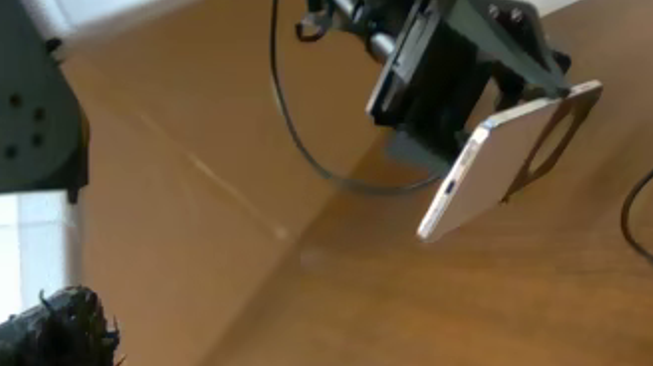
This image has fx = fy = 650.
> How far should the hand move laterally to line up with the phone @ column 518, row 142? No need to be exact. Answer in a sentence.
To be in line with the phone @ column 518, row 142, the fingertips should slide 48 millimetres right.
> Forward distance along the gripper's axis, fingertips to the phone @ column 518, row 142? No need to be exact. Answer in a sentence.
Ignoring sideways offset, the phone @ column 518, row 142 is ahead of the fingertips along the tool axis by 224 millimetres.
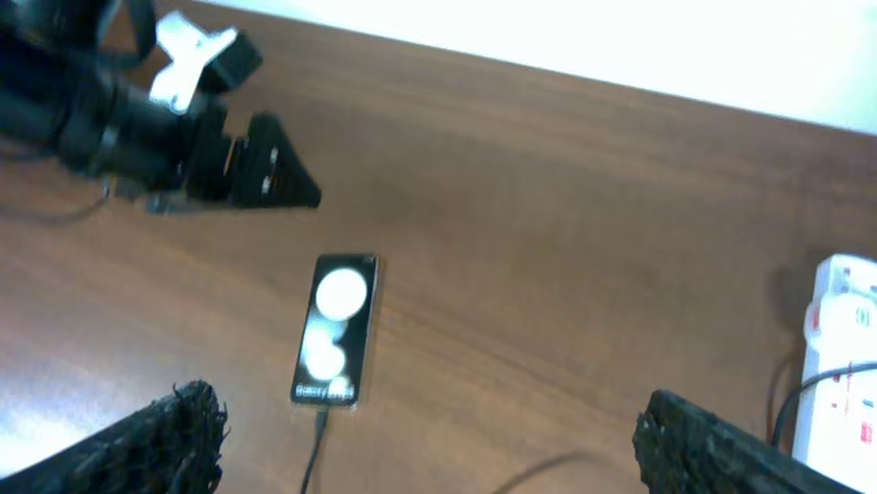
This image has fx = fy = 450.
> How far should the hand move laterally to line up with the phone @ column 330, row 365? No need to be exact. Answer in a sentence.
To be in line with the phone @ column 330, row 365, the fingertips should slide 108 millimetres left.
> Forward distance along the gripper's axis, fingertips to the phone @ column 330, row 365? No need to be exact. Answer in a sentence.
Ignoring sideways offset, the phone @ column 330, row 365 is ahead of the fingertips along the tool axis by 289 millimetres.
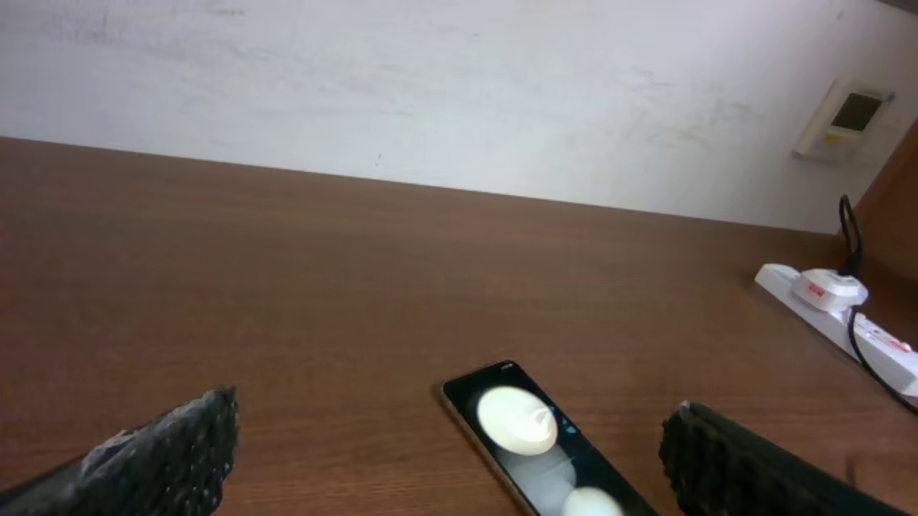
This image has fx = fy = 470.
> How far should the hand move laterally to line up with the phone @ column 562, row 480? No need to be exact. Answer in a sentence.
To be in line with the phone @ column 562, row 480, the fingertips should slide 64 millimetres right.
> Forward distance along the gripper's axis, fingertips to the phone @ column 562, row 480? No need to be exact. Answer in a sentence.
Ignoring sideways offset, the phone @ column 562, row 480 is ahead of the fingertips along the tool axis by 125 millimetres.
